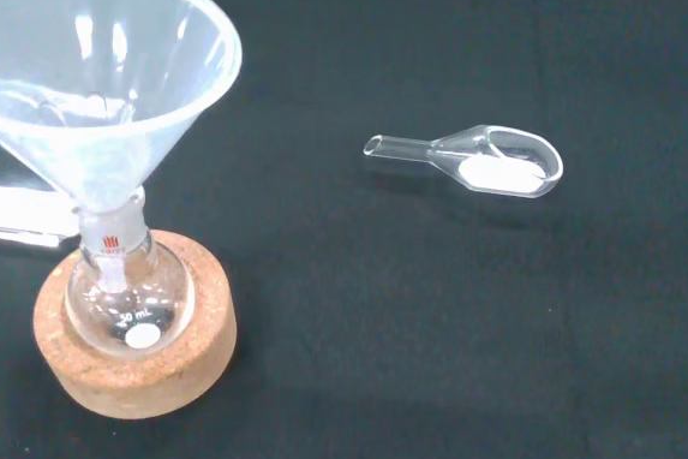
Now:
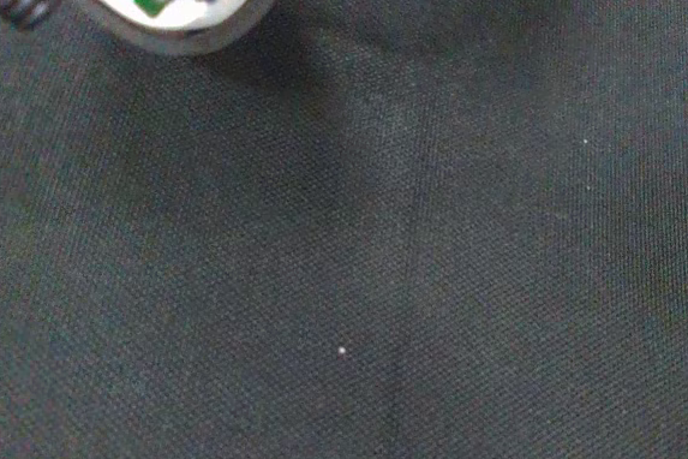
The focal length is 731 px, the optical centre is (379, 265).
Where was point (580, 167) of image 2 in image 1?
[620, 248]
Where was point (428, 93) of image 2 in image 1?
[565, 230]
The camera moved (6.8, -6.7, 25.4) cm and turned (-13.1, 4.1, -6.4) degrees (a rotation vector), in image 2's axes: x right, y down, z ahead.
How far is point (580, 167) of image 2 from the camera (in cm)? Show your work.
Match in image 1: (620, 248)
Lens distortion: small
Without the rotation = (620, 248) rotated by (13.1, -4.1, 6.4) degrees = (579, 104)
Disparity in y = 104 − 167 = -63 px
Pixels from centre = 104 − 265 = -161 px
Depth = (focal length × move down − pixels from centre × move ahead) / disparity = (731 × (-6.7) − (-161) × 25.4) / (-63) = (-4897.7 − (-4089.4)) / (-63) = -808.3 / (-63) = 12.8 cm
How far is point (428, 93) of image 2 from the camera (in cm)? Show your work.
Match in image 1: (565, 230)
Lens distortion: small
Without the rotation = (565, 230) rotated by (13.1, -4.1, 6.4) degrees = (528, 79)
Disparity in x = 528 − 428 = 100 px
Pixels from centre = 528 − 379 = 149 px
Depth = (focal length × move right − pixels from centre × move ahead) / disparity = (731 × 6.8 − 149 × 25.4) / 100 = (4970.8 − 3784.6) / 100 = 1186.2 / 100 = 11.9 cm
